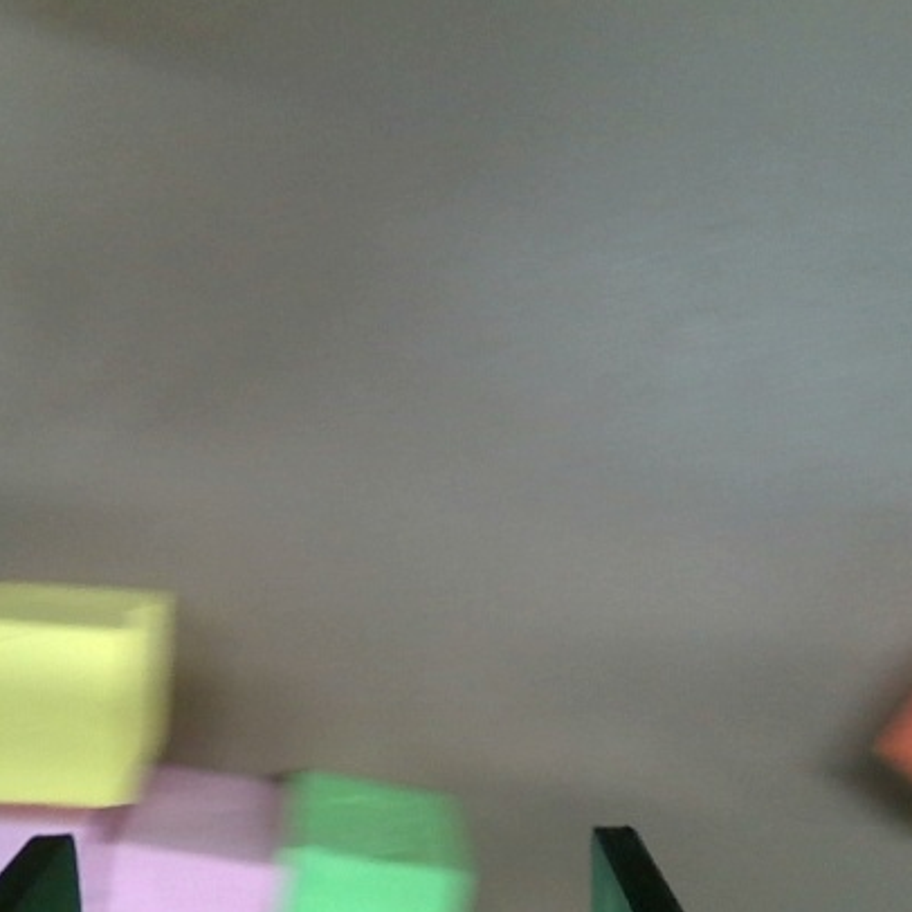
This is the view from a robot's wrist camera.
From the camera's perspective on the wrist, up or down to point at the purple block at (x=194, y=892)?
down

State the distance between the gripper fingertips and the green block at (x=374, y=856). [centimeters]
around 13.3 cm

how far forward along the approach axis is the purple block at (x=194, y=892) relative to the finger tips
[centimeters]
around 10.8 cm

